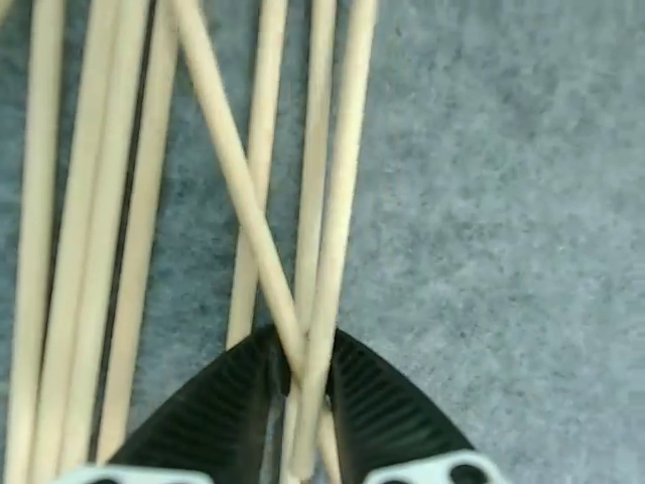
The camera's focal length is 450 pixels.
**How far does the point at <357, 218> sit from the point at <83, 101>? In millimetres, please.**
73 millimetres

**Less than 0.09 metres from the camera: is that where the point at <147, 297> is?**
no

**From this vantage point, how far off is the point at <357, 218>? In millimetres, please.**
128 millimetres

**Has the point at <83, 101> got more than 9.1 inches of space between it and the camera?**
no

